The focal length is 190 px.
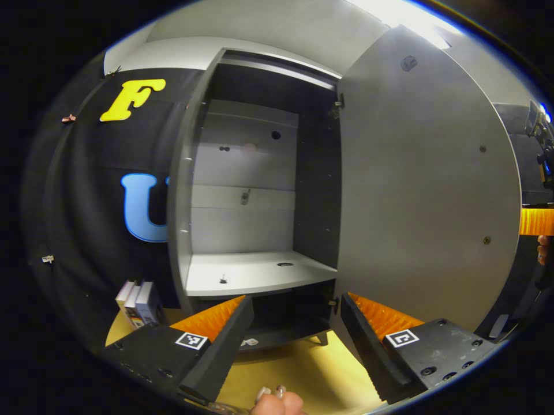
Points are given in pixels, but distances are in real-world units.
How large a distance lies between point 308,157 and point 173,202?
1.476 ft

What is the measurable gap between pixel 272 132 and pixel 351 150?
1.172 ft

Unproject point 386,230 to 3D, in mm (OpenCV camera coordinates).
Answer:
(196, 48, 287)

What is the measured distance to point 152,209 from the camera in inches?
24.13

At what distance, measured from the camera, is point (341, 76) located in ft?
1.251

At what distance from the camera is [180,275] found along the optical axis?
0.867 ft

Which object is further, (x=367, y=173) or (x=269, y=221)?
(x=269, y=221)

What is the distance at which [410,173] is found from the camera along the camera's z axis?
0.242 m

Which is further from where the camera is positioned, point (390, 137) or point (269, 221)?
point (269, 221)

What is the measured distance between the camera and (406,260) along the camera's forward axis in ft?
0.787

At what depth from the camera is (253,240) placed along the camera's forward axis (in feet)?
1.985

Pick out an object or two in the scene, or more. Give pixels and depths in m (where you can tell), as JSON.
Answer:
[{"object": "wood tabletop", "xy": [307, 374]}, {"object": "cabinet door", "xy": [422, 190], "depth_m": 0.221}]

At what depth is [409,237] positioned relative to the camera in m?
0.241

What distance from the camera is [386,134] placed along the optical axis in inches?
11.08

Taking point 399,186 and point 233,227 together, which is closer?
point 399,186

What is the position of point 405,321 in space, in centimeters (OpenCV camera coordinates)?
(8.0, 8.3, 7.4)

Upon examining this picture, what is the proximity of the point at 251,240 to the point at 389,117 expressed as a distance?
0.553 m
